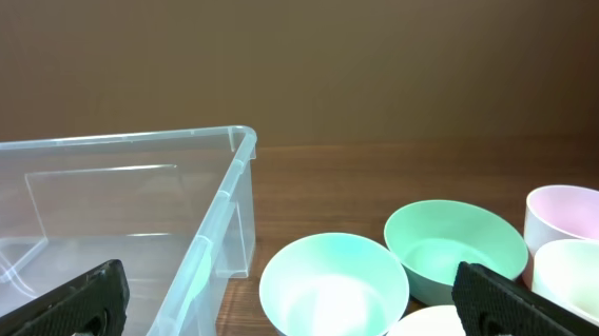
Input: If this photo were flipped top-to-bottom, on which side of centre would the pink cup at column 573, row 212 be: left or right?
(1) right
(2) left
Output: 1
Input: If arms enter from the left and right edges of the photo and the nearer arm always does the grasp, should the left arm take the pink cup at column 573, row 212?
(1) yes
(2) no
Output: 2
